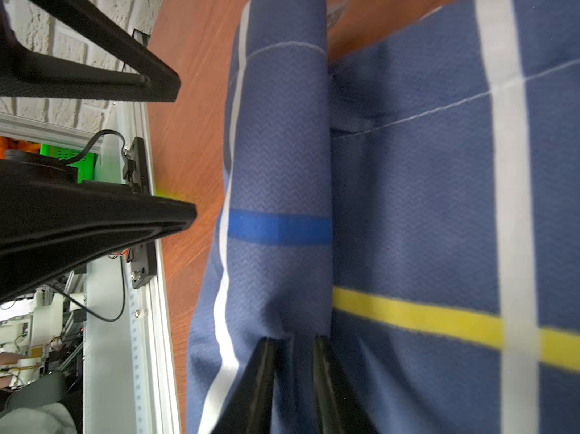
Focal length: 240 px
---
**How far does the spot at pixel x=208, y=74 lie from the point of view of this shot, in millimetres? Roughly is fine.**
216 millimeters

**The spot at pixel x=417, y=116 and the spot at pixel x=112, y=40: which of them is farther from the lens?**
The spot at pixel x=112, y=40

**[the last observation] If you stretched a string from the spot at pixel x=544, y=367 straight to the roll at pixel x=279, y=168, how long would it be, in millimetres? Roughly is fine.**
96 millimeters

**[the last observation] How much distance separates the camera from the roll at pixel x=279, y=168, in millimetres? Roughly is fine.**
88 millimeters

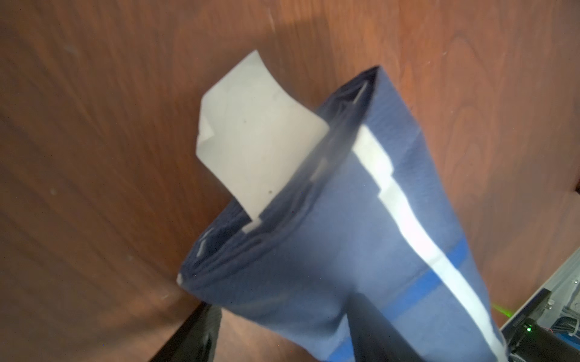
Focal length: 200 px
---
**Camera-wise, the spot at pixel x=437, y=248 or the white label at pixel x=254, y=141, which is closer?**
The white label at pixel x=254, y=141

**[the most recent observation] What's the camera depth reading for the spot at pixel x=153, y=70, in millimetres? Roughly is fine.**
63 millimeters

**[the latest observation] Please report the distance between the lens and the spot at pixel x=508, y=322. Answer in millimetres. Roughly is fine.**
333 millimeters

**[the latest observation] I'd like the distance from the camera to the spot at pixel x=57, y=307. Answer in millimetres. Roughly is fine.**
71 millimeters

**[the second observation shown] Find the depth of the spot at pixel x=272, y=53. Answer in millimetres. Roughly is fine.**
74 millimeters

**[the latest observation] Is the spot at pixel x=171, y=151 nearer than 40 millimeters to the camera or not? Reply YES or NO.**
NO

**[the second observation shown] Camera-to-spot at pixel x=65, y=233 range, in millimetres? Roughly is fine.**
66 millimeters

